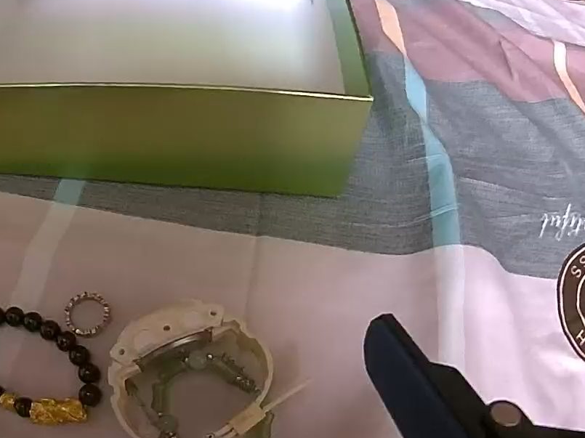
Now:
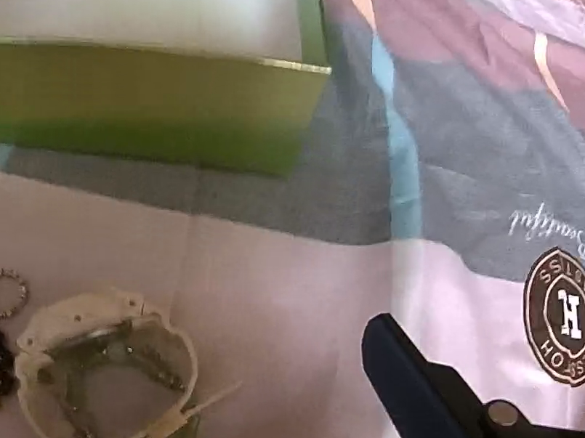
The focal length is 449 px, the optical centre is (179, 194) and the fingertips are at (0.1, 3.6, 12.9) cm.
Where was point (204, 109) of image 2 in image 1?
[262, 141]
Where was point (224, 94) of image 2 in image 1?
[276, 126]
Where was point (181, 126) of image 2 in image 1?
[241, 157]
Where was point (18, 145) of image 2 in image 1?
[89, 180]
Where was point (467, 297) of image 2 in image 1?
[505, 295]
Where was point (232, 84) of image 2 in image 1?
[283, 116]
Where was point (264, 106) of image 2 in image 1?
[313, 135]
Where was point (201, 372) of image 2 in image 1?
[275, 372]
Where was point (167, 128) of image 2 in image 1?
[229, 159]
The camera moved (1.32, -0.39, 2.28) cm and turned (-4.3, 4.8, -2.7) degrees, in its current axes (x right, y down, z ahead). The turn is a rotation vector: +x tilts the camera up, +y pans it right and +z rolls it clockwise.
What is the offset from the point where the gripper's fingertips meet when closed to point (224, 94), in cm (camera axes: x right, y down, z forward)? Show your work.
In image 1: (276, 126)
Lens distortion: too large to triangulate
Estimated depth: about 17.2 cm
Right of the camera = (x - centre x) * depth / focal length = (224 - 179) * 17.2 / 449 = 1.7 cm
Down from the camera = (y - centre y) * depth / focal length = (94 - 194) * 17.2 / 449 = -3.8 cm
From the fingertips = (right, down, depth) - fingertips = (1.7, -3.8, 17.2) - (0.1, 3.6, 12.9) = (1.6, -7.4, 4.3) cm
Between the fingers? no
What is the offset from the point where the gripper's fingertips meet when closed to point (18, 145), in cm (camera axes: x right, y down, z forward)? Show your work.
In image 1: (89, 180)
Lens distortion: too large to triangulate
Estimated depth: about 22.1 cm
Right of the camera: about -8.3 cm
Down from the camera: about -2.5 cm
From the fingertips = (right, down, depth) - fingertips = (-8.3, -2.5, 22.1) - (0.1, 3.6, 12.9) = (-8.4, -6.1, 9.2) cm
Between the fingers? no
